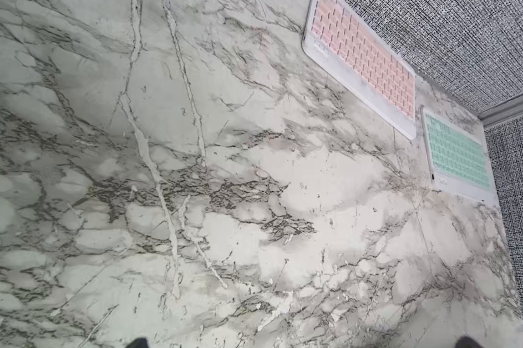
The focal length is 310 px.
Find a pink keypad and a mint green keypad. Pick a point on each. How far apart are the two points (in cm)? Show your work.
Pink keypad: pixel (337, 27), depth ≈ 45.4 cm
Mint green keypad: pixel (456, 152), depth ≈ 60.4 cm
Difference in the image plane ≈ 30.1 cm
Depth difference = 60.4 − 45.4 = 15.0 cm
Distance = √(difference in the image plane² + depth difference²) = √(30.1² + 15.0²) = 33.6 cm
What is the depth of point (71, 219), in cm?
20.1
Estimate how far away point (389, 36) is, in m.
0.567
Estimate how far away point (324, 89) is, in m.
0.404
